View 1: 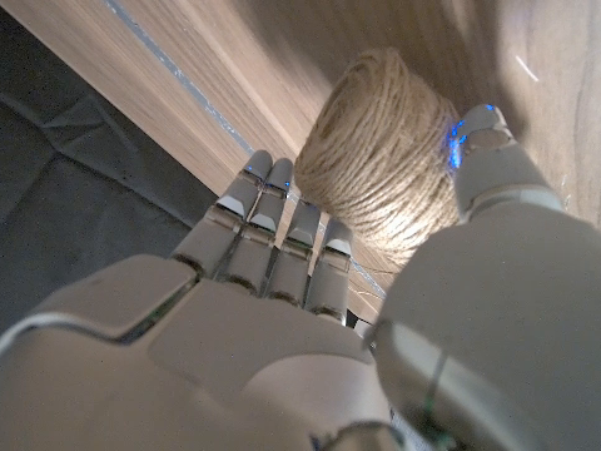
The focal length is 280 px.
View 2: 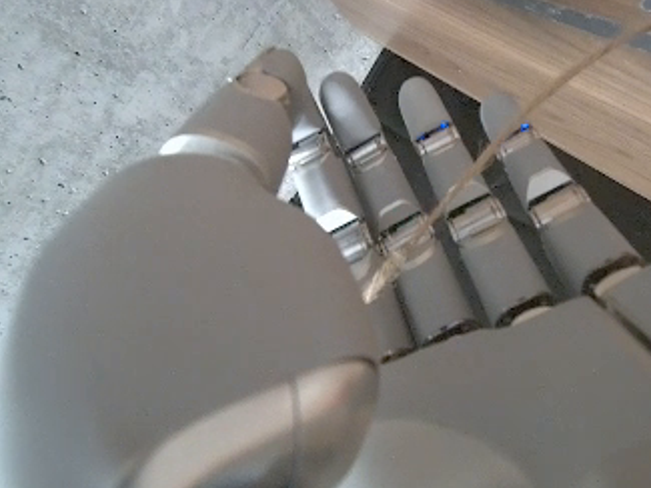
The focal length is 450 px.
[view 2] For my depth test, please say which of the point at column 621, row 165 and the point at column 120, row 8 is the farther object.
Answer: the point at column 120, row 8
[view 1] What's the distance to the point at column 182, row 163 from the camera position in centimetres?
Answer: about 51.5 centimeters
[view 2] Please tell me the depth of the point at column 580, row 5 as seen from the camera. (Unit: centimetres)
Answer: about 25.3 centimeters
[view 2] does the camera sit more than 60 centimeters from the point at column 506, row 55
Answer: no
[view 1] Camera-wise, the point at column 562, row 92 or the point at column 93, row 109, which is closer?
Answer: the point at column 562, row 92
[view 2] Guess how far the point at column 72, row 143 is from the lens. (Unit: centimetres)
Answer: about 75.0 centimeters
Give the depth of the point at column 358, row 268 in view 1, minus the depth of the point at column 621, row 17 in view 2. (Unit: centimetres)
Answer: 25.1 centimeters
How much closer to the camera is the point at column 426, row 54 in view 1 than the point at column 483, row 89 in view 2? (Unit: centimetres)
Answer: 40.8 centimeters
